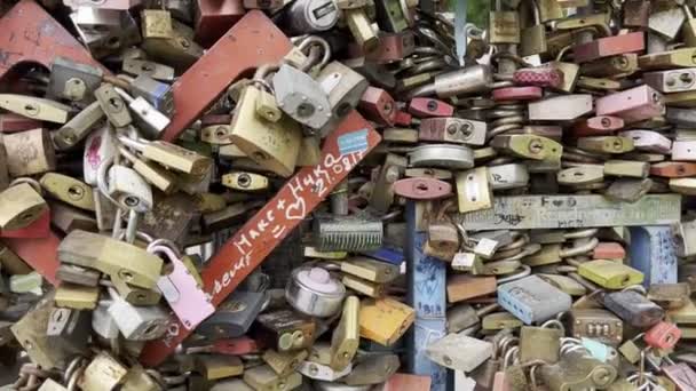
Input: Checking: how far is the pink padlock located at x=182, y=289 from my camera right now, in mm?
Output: 722 millimetres.
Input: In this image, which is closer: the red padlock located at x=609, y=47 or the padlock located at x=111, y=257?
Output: The padlock.
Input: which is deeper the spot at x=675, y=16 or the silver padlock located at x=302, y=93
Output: The spot at x=675, y=16.
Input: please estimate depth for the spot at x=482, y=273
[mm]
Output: 824 millimetres.
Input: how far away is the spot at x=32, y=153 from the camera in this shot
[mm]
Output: 730 millimetres.
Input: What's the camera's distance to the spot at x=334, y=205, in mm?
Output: 815 millimetres.
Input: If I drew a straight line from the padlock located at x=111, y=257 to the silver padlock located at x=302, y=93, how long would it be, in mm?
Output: 166 millimetres.
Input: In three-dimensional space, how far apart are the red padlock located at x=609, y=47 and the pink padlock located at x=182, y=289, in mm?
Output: 364 millimetres.
